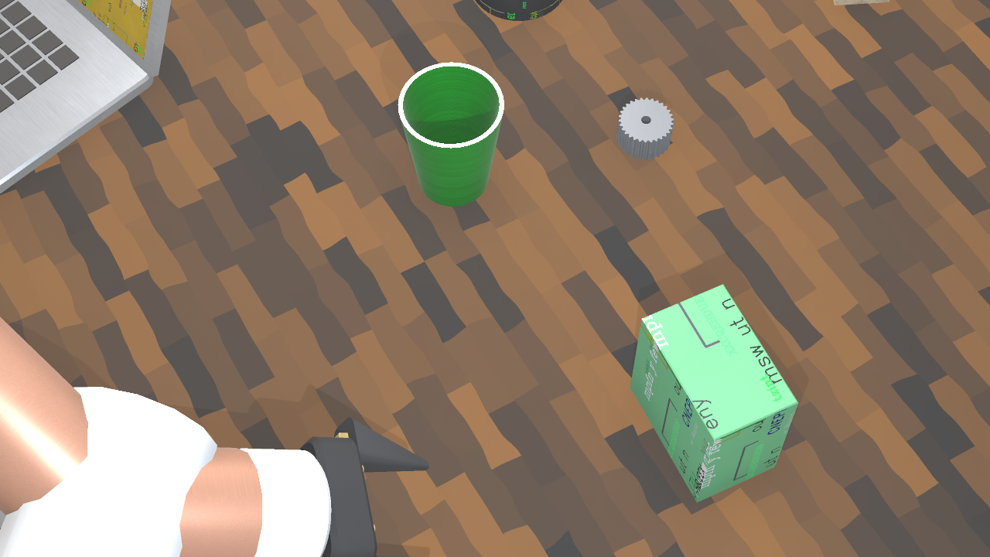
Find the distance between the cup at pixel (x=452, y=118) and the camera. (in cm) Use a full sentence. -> The image puts the cup at pixel (x=452, y=118) at a depth of 111.7 cm.
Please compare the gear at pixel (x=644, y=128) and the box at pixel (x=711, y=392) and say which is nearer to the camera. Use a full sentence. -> Looking at the gear at pixel (x=644, y=128) and the box at pixel (x=711, y=392), the camera sits closer to the box.
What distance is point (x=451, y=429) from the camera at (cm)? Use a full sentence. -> By my estimate, point (x=451, y=429) is 103.6 cm from the camera.
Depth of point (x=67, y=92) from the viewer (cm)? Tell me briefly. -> The range from the camera to point (x=67, y=92) is 115.5 cm.
